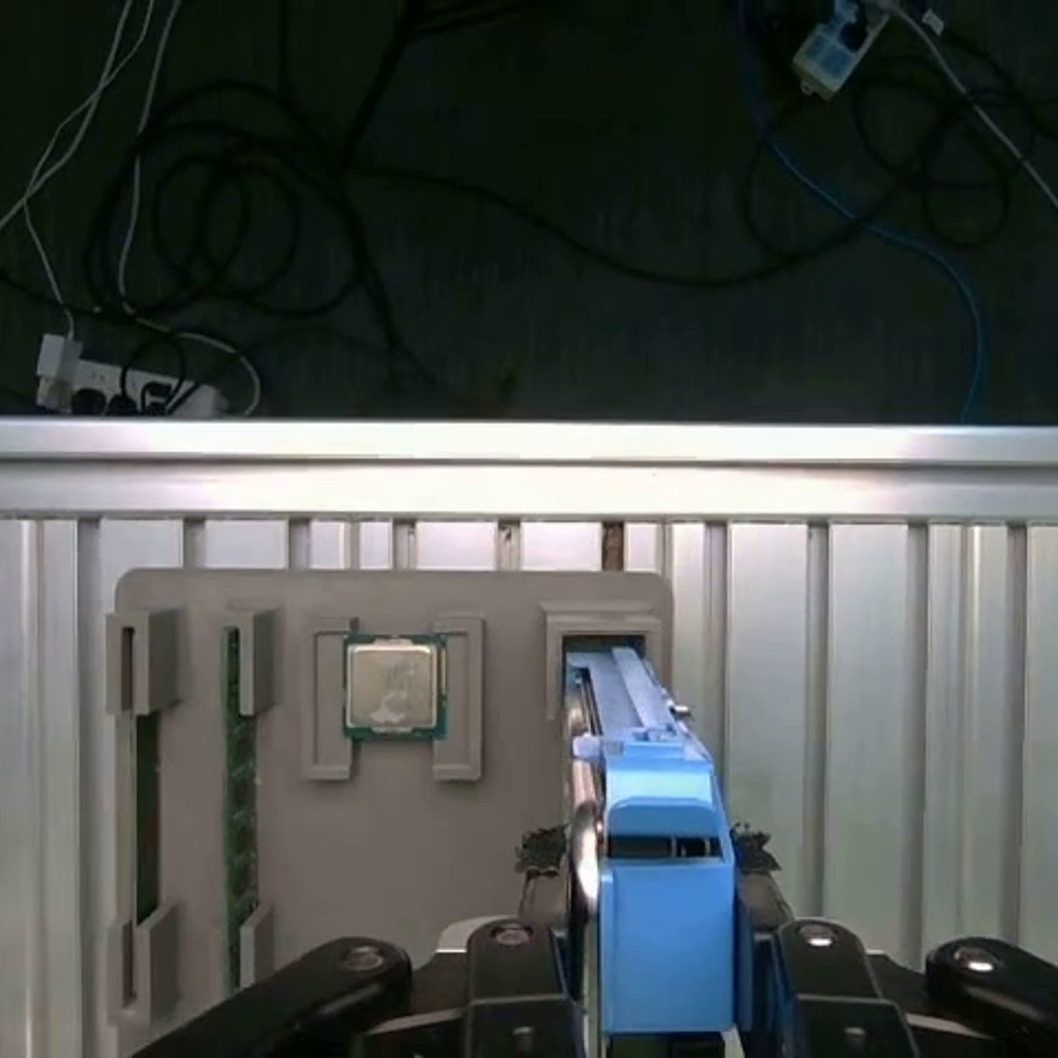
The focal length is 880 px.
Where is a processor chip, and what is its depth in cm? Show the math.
Location: (393, 673)
Opposite edges: (394, 638), (394, 737)
Size in pixels = 737 - 638 = 99 px
True size ~ 3.6 cm
Depth = focal length * true size / size in pixels = 880 * 3.6 / 99 = 32.0 cm
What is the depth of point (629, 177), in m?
1.132
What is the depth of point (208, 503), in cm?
32.7
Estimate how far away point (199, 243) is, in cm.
112.6
